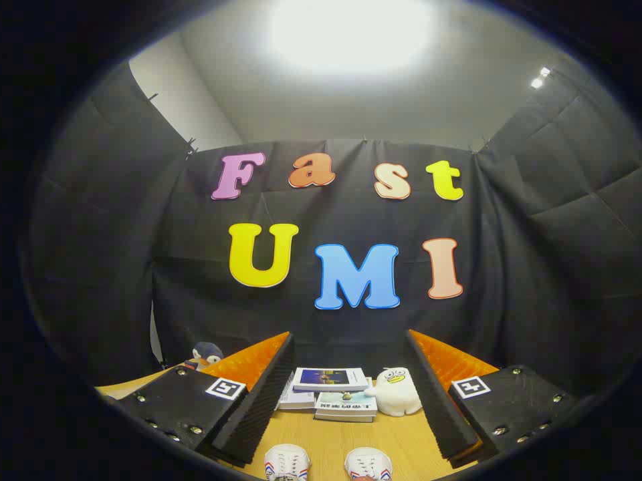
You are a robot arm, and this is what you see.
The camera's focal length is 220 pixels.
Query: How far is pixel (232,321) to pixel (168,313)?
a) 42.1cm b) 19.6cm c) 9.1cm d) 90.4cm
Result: a)
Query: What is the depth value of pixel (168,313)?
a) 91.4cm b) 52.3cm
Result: a)
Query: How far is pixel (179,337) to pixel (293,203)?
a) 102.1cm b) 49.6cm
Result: a)
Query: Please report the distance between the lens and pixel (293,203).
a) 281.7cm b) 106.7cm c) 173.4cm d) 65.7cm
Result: b)
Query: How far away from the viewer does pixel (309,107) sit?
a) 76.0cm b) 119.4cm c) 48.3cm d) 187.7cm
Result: d)
